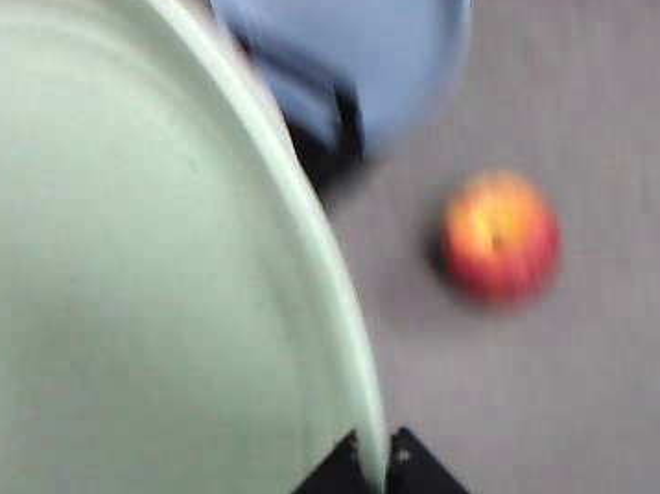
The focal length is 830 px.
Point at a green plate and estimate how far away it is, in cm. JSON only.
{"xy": [72, 332], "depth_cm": 17.1}
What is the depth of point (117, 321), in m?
0.166
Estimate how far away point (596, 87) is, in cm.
59.7
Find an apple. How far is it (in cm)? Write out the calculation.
Position in the image: (502, 236)
Endpoints: (443, 236), (559, 236)
Size in the image = 559 - 443 = 116 px
Physical size ≈ 6.9 cm
Distance = focal length * physical size / size in the image = 830 * 6.9 / 116 = 49.4 cm
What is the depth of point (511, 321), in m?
0.529
